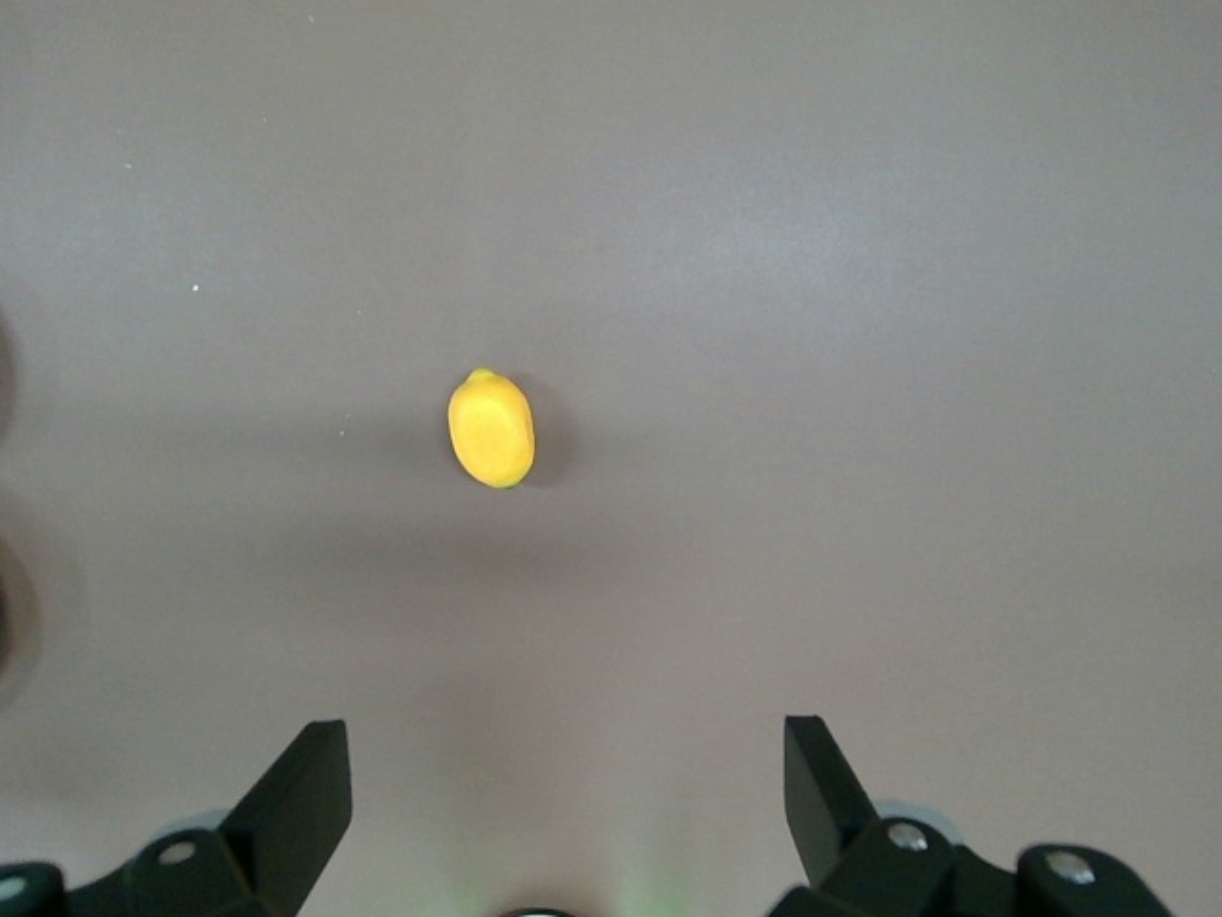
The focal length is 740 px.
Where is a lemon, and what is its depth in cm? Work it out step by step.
Location: (489, 409)
Endpoints: (491, 371), (491, 486)
Size in the image = 486 - 371 = 115 px
Real size ≈ 8.5 cm
Distance from the camera = focal length × real size / size in the image = 740 × 8.5 / 115 = 54.7 cm
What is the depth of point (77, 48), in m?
0.552
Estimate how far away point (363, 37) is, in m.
0.544
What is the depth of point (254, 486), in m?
0.610
